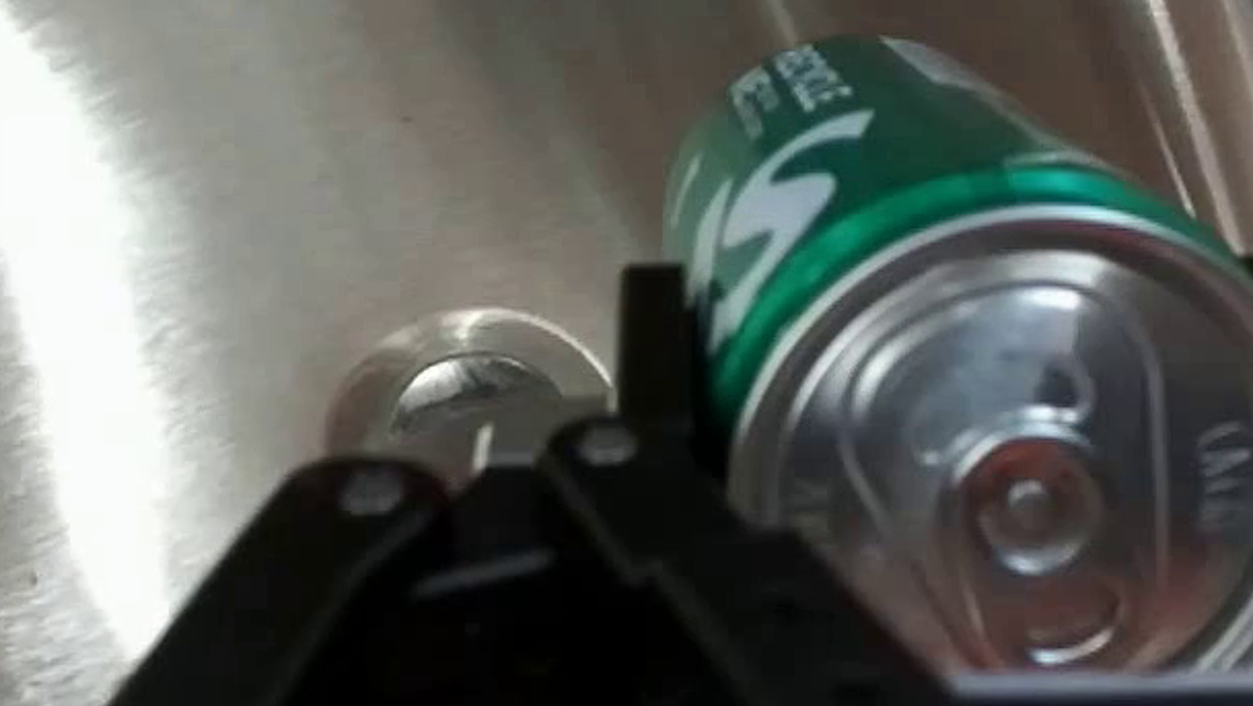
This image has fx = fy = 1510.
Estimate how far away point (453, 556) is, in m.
0.117
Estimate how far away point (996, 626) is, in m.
0.141
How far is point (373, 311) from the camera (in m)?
0.301
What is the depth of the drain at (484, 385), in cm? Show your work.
True size ≈ 5.5 cm
Endpoints: (330, 444), (582, 348)
Size in the image = √((582 - 330)² + (444 - 348)²) = 270 px
Distance = focal length · true size / size in the image = 1510 · 5.5 / 270 = 30.8 cm
